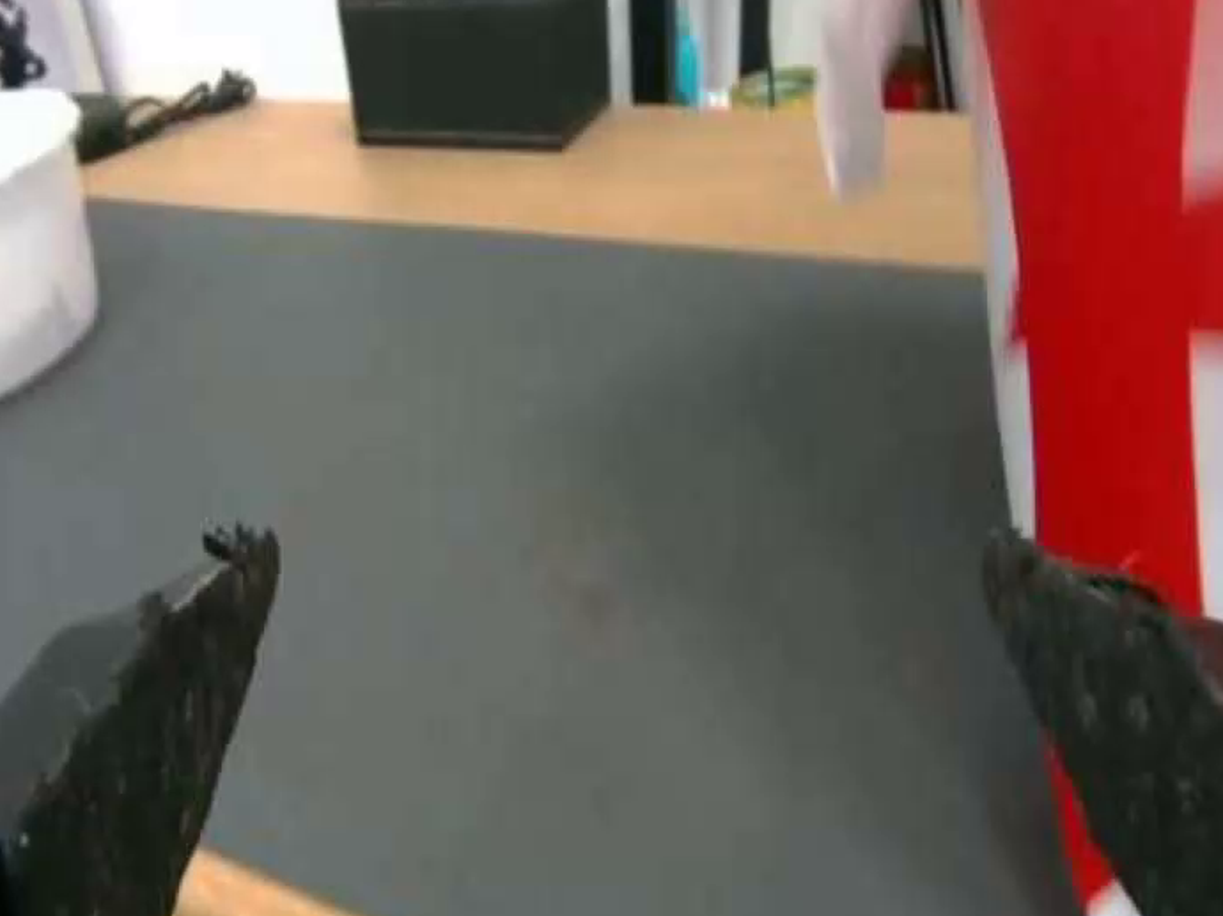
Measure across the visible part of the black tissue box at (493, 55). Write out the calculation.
Real size ≈ 22.7 cm
Endpoints: (347, 64), (607, 49)
Size in pixels = √((607 − 347)² + (64 − 49)²) = 260 px
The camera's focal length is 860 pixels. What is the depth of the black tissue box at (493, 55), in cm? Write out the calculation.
Distance from the camera = focal length × real size ÷ size in pixels = 860 × 22.7 ÷ 260 = 75.1 cm
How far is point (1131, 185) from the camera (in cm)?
16.4
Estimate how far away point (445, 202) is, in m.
0.654
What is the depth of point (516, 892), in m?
0.254
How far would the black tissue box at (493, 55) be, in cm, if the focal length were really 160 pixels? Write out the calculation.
Distance from the camera = focal length × real size ÷ size in pixels = 160 × 22.7 ÷ 260 = 14.0 cm
